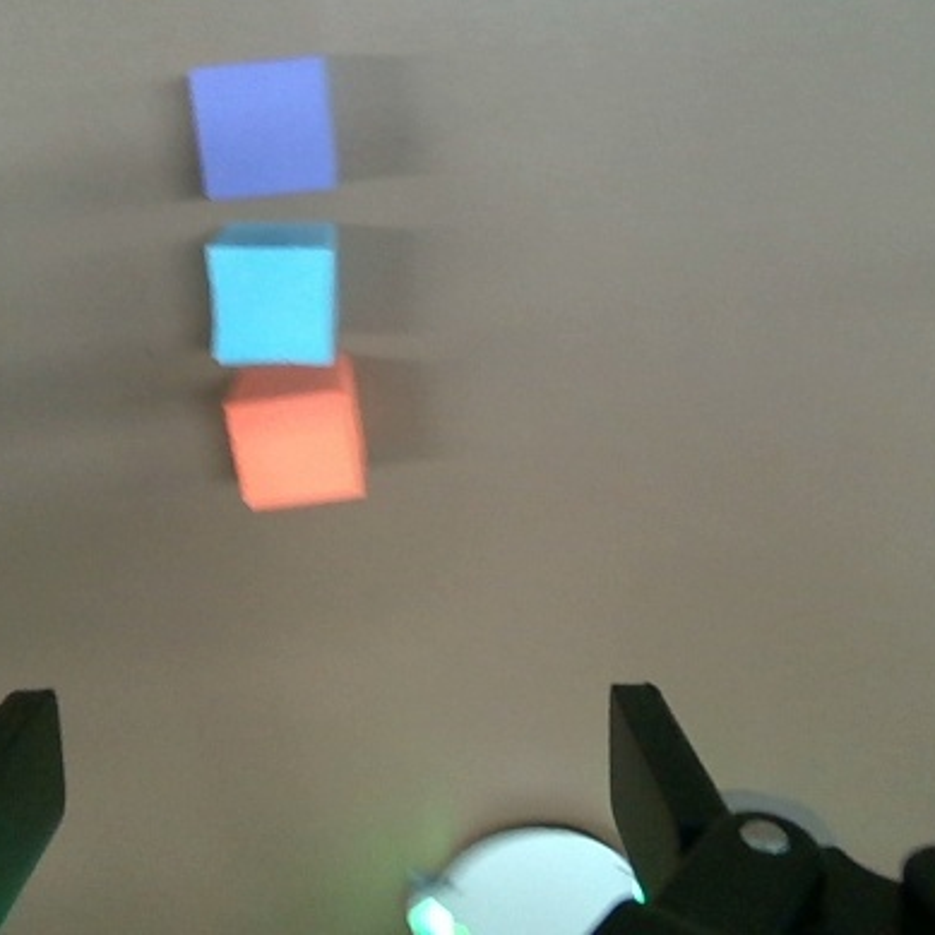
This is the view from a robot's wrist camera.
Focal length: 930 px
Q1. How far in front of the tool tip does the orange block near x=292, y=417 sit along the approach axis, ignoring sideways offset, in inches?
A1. It's 13 in.

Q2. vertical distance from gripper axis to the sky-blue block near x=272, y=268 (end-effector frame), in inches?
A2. Estimate: 3 in up.

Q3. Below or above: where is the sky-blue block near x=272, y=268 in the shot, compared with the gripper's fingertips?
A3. The sky-blue block near x=272, y=268 appears above the gripper's fingertips in the shot.

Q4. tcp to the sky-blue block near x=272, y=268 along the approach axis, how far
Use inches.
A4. About 12 in along the axis.

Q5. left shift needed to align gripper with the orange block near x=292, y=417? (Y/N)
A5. Y.

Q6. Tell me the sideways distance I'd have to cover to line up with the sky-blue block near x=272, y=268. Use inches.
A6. Estimate: 2 in left.

